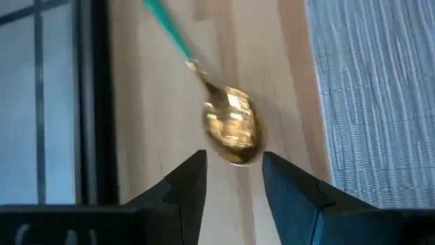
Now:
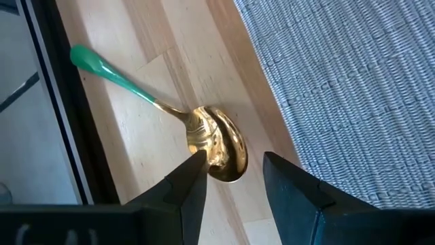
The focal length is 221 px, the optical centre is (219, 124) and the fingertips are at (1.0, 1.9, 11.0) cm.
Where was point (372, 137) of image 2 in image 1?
[396, 137]
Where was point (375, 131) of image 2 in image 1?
[400, 132]
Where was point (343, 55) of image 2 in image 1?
[389, 64]
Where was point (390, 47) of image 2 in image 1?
[430, 67]
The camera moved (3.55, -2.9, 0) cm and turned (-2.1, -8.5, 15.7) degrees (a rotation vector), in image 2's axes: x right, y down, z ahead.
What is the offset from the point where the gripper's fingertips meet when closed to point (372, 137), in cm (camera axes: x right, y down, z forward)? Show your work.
In image 1: (396, 137)
Lens distortion: small
Corrected for the turn = (396, 137) rotated by (2.1, 8.5, -15.7) degrees = (453, 70)
Shift in x = 453 - 372 = 81 px
Pixels from centre = 453 - 219 = 234 px
Depth = (focal length * move right - pixels from centre * move ahead) / shift = (221 * 3.55 - 234 * 0) / 81 = (784.55 - 0) / 81 = 784.55 / 81 = 9.7 cm
Right of the camera = (x - centre x) * depth / focal length = (372 - 219) * 9.7 / 221 = 6.7 cm
Down from the camera = (y - centre y) * depth / focal length = (137 - 124) * 9.7 / 221 = 0.6 cm
Offset = (right, down, depth) - fingertips = (6.7, 0.6, 9.7) - (1.0, 1.9, 11.0) = (5.7, -1.3, -1.3) cm
Is that point where the fingertips would close? no
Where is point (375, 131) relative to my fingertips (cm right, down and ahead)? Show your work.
In image 1: (400, 132)
Lens distortion: small
Corrected for the turn = (400, 132) rotated by (2.1, 8.5, -15.7) degrees = (457, 63)
Shift in x = 457 - 375 = 82 px
Pixels from centre = 457 - 219 = 238 px
Depth = (focal length * move right - pixels from centre * move ahead) / shift = (221 * 3.55 - 238 * 0) / 82 = (784.55 - 0) / 82 = 784.55 / 82 = 9.6 cm
Right of the camera = (x - centre x) * depth / focal length = (375 - 219) * 9.6 / 221 = 6.8 cm
Down from the camera = (y - centre y) * depth / focal length = (131 - 124) * 9.6 / 221 = 0.3 cm
Offset = (right, down, depth) - fingertips = (6.8, 0.3, 9.6) - (1.0, 1.9, 11.0) = (5.8, -1.6, -1.4) cm
Is that point where the fingertips would close? no
